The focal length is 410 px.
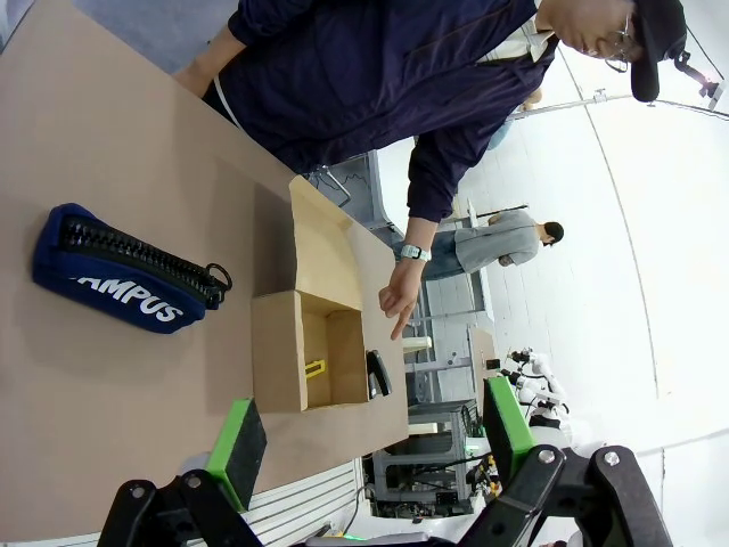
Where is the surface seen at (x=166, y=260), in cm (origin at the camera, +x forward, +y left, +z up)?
(37.5, 19.6, 1.9)

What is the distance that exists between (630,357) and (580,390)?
0.592 meters

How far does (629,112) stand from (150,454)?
5.166 metres

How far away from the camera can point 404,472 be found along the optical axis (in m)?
2.684

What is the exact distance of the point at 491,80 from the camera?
2.128 feet

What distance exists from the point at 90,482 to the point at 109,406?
3.47 inches

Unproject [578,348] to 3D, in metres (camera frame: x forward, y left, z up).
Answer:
(3.609, -2.064, -0.665)

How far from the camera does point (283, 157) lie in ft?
2.645

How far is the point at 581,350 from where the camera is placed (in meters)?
3.588

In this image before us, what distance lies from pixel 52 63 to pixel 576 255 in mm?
4296

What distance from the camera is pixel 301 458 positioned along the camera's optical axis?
0.676m

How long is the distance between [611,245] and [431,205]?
11.892ft

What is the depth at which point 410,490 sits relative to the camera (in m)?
2.563

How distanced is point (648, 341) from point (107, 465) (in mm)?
4203

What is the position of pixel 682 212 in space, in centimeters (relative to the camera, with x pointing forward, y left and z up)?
(331.3, -326.3, 68.9)

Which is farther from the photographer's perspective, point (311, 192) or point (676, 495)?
point (676, 495)

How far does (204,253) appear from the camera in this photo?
21.83 inches

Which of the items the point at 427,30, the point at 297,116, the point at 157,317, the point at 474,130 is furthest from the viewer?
the point at 474,130

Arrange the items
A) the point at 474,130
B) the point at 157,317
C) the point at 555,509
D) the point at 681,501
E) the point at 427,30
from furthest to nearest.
the point at 681,501 → the point at 474,130 → the point at 427,30 → the point at 157,317 → the point at 555,509

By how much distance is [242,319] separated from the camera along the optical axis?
0.609m

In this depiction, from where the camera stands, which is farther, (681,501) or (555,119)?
(555,119)

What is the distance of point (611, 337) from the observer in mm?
3472

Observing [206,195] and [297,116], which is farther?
[297,116]
